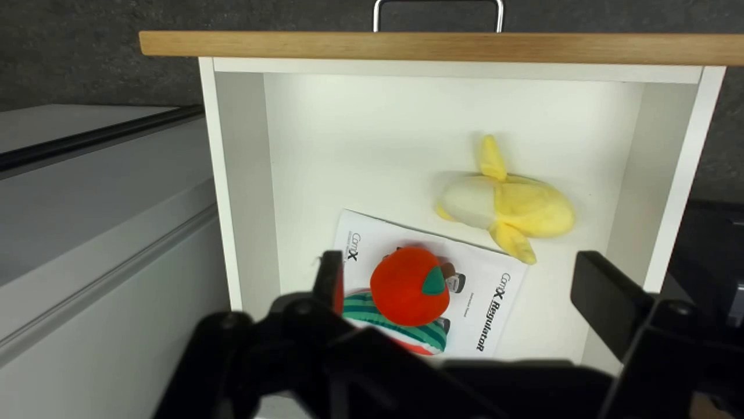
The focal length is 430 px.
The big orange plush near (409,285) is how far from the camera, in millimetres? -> 416 mm
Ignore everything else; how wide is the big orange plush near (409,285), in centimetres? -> 7.6 cm
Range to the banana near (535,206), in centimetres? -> 38.4 cm
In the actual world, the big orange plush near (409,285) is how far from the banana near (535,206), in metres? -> 0.138 m
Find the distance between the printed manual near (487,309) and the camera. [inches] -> 19.6 in
